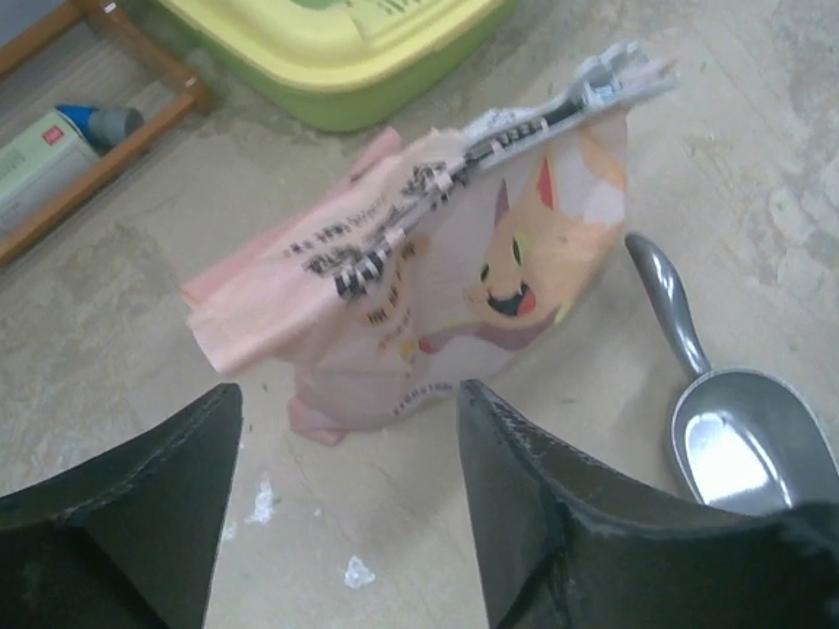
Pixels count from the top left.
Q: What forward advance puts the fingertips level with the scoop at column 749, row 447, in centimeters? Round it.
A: 8 centimetres
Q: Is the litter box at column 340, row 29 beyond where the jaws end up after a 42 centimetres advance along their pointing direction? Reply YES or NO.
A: NO
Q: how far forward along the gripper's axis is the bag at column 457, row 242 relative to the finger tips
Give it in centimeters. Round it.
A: 10 centimetres
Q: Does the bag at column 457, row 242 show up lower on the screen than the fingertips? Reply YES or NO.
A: NO
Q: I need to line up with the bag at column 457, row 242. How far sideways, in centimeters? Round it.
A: 4 centimetres right
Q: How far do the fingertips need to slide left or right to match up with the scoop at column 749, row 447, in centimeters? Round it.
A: 23 centimetres right
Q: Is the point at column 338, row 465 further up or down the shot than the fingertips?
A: down
